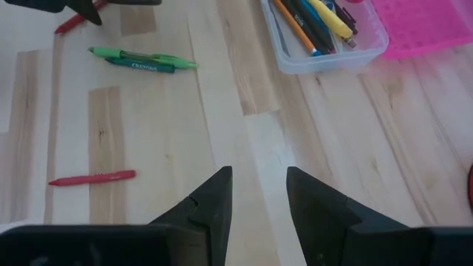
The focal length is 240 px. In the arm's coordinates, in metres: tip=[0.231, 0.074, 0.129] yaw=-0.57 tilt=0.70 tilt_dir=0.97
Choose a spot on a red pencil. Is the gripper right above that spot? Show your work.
Red pencil: pixel (122, 174)
Spot straight below the gripper: (244, 200)
Offset right in the image ≈ -0.129 m
Offset up in the image ≈ 0.025 m
Image right, in the arm's axes = (cos(yaw), sin(yaw)) = (cos(-0.57), sin(-0.57)) = (0.842, -0.540)
Image up, in the arm's axes = (-sin(yaw), cos(yaw)) = (0.540, 0.842)
Move = offset right × image right + offset up × image up = -0.129 × (0.842, -0.540) + 0.025 × (0.540, 0.842) = (-0.095, 0.091) m
Goal = tip + move = (0.231, 0.074) + (-0.095, 0.091) = (0.136, 0.165) m
Length of the move = √((-0.095)² + 0.091²) = 0.132 m
Lined up (within 0.02 m)? 0.132 ≥ 0.02, so no
